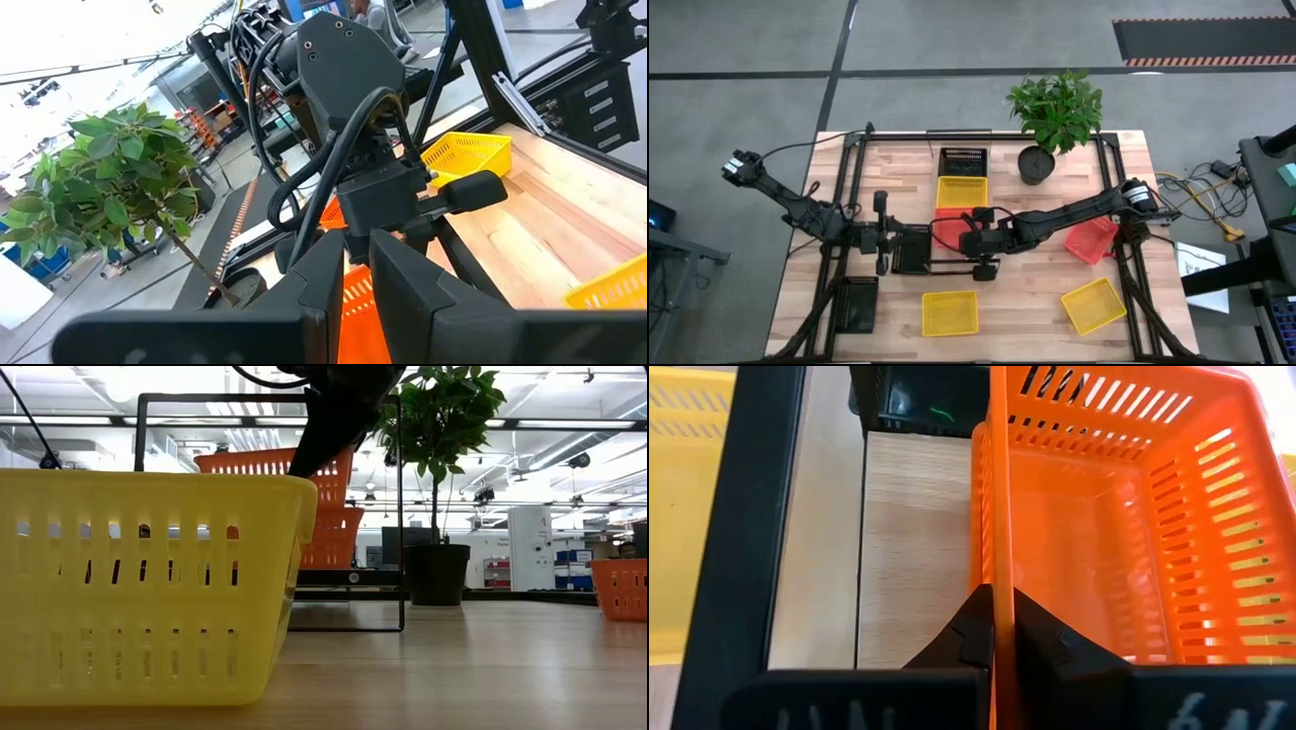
the red basket at <1104, 518> camera distance (mm) = 206
the spot at <1199, 542> observed depth (mm) = 181
distance camera to the spot at <1239, 453> (mm) = 164
